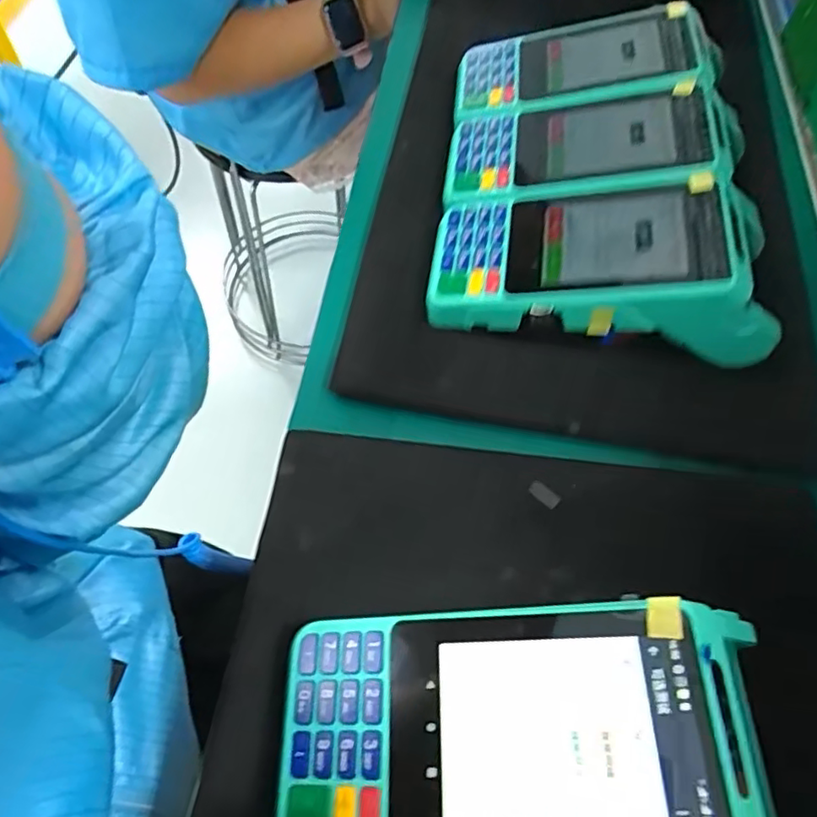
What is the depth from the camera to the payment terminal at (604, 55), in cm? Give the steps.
Edges: (455, 84), (717, 46)
True size across the line of sight: about 16.1 cm
Size in pixels = sqrt((717 - 455)^2 + (84 - 46)^2) = 265 px
Focal length: about 610 px
Depth = focal length * true size / size in pixels = 610 * 16.1 / 265 = 37.1 cm
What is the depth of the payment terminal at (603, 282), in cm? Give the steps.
Edges: (429, 277), (781, 326)
True size across the line of sight: about 17.9 cm
Size in pixels = sqrt((781 - 429)^2 + (326 - 277)^2) = 355 px
Depth = focal length * true size / size in pixels = 610 * 17.9 / 355 = 30.8 cm
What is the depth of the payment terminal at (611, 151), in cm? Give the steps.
Edges: (448, 156), (738, 125)
True size across the line of sight: about 16.5 cm
Size in pixels = sqrt((738 - 448)^2 + (156 - 125)^2) = 292 px
Depth = focal length * true size / size in pixels = 610 * 16.5 / 292 = 34.5 cm
